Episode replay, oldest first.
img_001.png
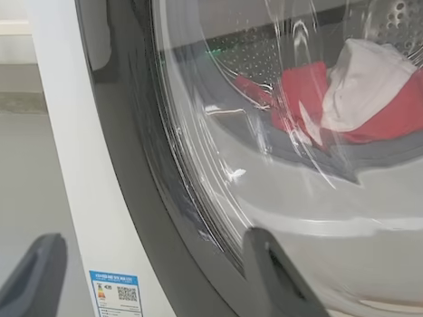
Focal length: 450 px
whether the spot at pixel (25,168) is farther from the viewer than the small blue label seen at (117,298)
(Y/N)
Y
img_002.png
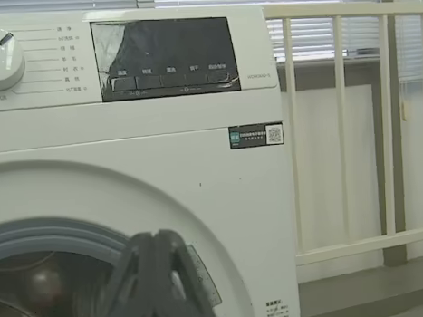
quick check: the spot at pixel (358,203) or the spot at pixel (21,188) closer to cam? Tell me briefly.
The spot at pixel (21,188), it seems.
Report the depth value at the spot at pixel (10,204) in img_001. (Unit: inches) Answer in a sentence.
Its depth is about 34 in.
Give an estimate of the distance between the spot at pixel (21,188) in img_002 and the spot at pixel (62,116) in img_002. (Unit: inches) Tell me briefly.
Best guess: 3 in.
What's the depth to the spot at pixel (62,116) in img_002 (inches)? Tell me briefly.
Maybe 16 in.
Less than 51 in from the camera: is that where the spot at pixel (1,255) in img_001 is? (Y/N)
Y
